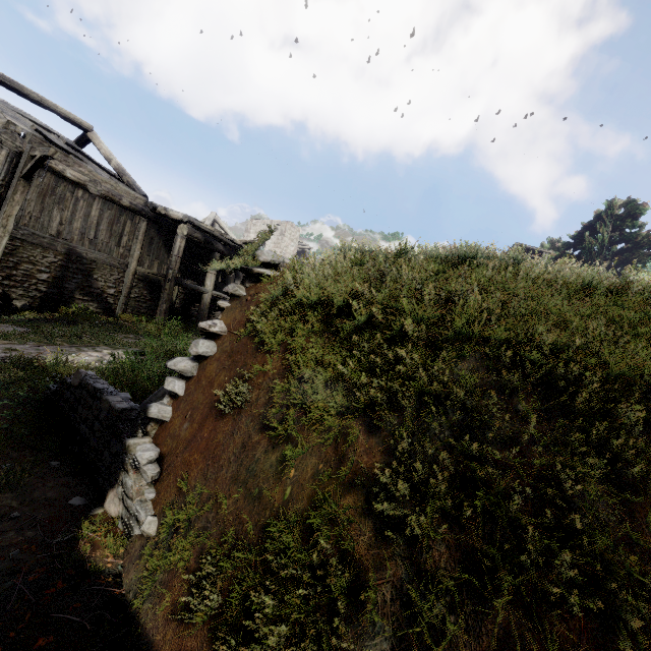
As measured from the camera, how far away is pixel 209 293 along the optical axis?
15508 mm

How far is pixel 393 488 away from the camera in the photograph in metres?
1.75

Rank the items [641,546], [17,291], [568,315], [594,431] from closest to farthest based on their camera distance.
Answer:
1. [641,546]
2. [594,431]
3. [568,315]
4. [17,291]

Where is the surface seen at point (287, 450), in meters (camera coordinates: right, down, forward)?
(-0.28, 0.91, 2.38)

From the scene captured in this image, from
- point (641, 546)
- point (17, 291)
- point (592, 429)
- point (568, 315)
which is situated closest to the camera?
point (641, 546)

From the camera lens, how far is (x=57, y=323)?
9523 mm

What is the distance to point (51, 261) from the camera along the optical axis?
36.6 feet

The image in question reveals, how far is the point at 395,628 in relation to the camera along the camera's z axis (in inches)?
58.1

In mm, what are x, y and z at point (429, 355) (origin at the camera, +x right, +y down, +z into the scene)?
(718, 207, 2240)

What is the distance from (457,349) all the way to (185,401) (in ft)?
9.45

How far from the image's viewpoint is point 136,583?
246 centimetres

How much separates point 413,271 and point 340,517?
2.09 metres

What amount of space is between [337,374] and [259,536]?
3.83ft

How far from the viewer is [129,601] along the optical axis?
240 cm

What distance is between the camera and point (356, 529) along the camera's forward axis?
1788 mm

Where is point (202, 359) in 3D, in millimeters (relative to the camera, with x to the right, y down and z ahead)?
(-1403, 390, 3727)

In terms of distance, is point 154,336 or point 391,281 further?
point 154,336

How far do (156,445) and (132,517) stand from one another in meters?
0.80

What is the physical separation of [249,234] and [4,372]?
30.0 m

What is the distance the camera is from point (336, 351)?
9.13 feet

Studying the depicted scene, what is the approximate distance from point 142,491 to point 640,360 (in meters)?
3.94

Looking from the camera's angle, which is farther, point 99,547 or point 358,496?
point 99,547

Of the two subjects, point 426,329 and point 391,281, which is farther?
point 391,281
